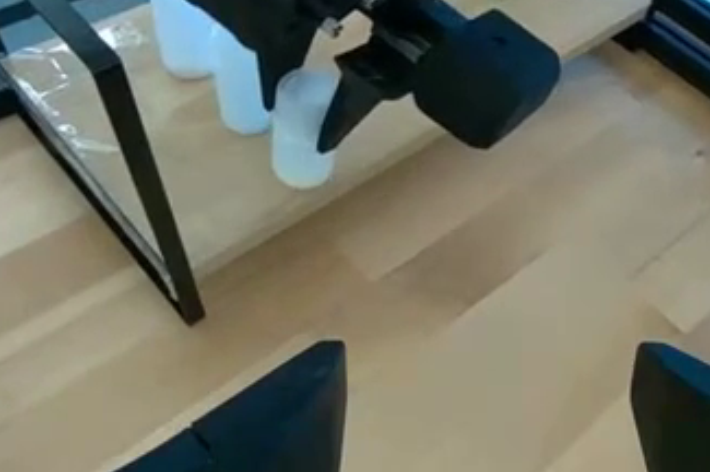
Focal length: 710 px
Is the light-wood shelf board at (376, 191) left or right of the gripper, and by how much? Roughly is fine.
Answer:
Left 0.04 meters.
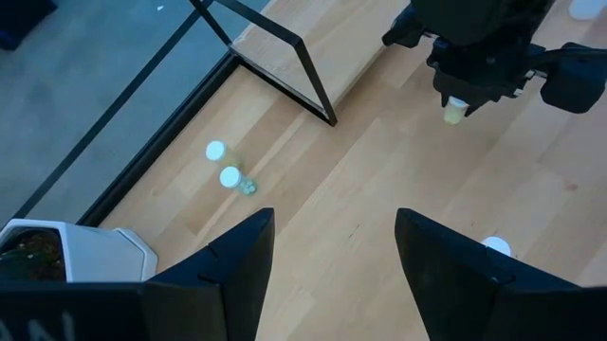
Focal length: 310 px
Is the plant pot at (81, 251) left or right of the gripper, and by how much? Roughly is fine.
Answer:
Left 0.26 meters.
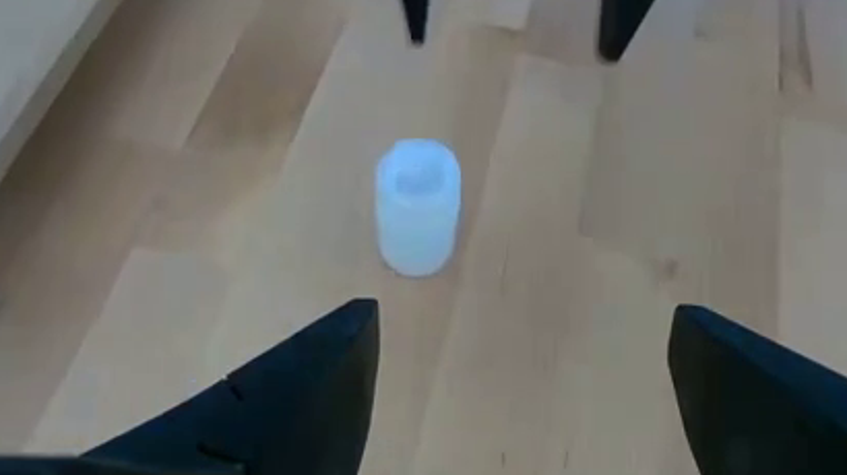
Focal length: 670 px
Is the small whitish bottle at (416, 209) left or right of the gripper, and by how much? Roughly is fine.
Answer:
Left 0.03 meters.
